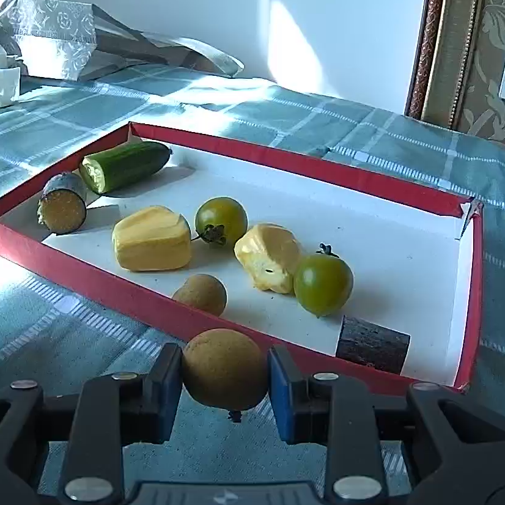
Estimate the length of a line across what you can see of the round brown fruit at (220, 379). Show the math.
Physical span ~ 2.5 cm
Edges: (207, 406), (243, 333)
Span in the image = sqrt((243 - 207)**2 + (406 - 333)**2) = 81 px
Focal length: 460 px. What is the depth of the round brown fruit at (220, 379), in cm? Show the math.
Depth = focal length * physical span / span in the image = 460 * 2.5 / 81 = 14.2 cm
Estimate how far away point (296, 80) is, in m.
0.797
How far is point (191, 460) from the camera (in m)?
0.192
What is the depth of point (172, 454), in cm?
19.4
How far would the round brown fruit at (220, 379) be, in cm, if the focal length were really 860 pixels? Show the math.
Depth = focal length * physical span / span in the image = 860 * 2.5 / 81 = 26.5 cm
